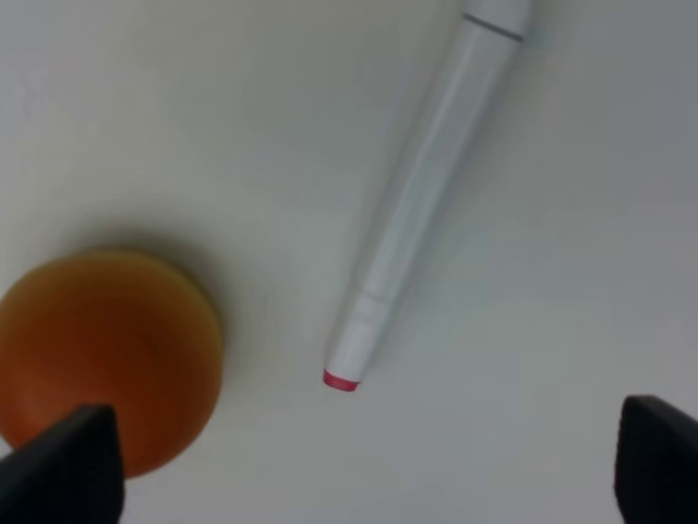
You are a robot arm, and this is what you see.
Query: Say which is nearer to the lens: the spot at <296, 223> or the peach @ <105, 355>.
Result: The peach @ <105, 355>
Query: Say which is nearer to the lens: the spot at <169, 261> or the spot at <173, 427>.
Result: The spot at <173, 427>
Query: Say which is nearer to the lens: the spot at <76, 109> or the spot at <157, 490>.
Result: The spot at <76, 109>
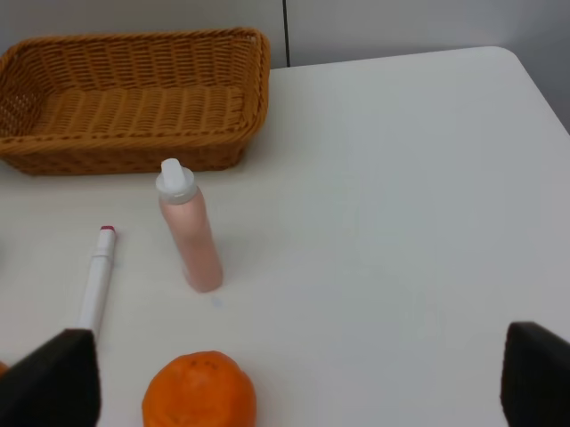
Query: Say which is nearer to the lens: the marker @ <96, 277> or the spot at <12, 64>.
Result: The marker @ <96, 277>
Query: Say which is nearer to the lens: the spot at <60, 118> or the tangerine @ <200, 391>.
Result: The tangerine @ <200, 391>
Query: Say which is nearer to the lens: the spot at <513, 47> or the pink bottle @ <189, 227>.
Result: The pink bottle @ <189, 227>
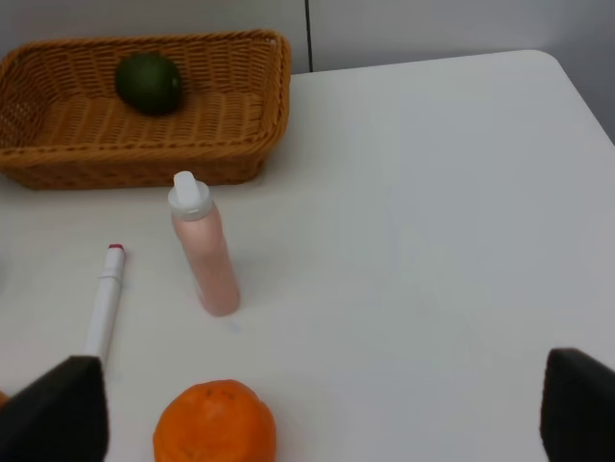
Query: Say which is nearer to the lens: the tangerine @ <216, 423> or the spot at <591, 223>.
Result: The tangerine @ <216, 423>
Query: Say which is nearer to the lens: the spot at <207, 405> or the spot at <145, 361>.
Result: The spot at <207, 405>
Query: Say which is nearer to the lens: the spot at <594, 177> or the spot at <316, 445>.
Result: The spot at <316, 445>
